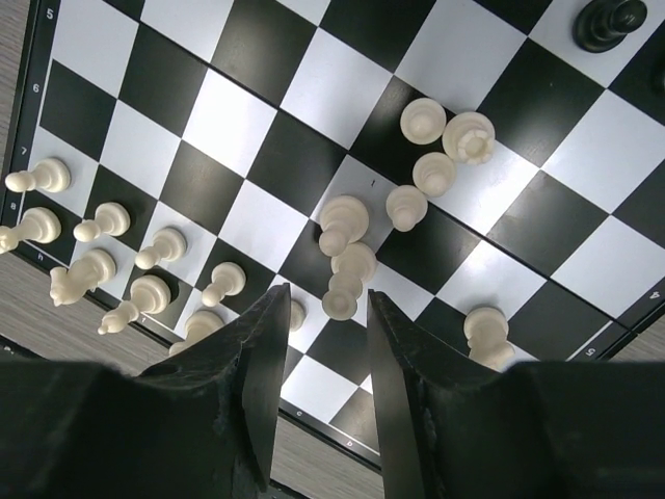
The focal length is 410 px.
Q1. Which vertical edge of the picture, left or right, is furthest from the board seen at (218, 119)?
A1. Right

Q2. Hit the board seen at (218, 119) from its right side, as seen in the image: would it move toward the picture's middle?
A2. No

